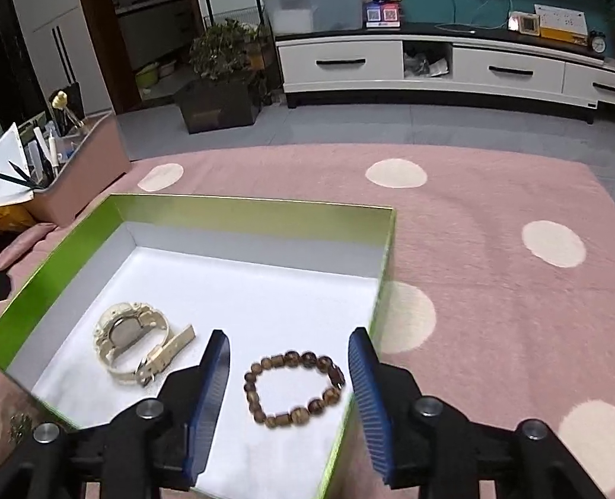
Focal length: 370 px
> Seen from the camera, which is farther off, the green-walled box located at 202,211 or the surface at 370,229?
Looks like the green-walled box located at 202,211.
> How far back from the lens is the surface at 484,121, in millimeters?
Estimated at 1504 millimeters.
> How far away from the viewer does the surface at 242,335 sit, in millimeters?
Around 274 millimeters.
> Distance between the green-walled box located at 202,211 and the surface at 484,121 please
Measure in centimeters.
Just about 162.0 centimeters.
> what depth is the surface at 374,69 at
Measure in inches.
Somewhere near 61.9 inches.
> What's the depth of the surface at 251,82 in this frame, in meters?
Close to 1.633 meters.
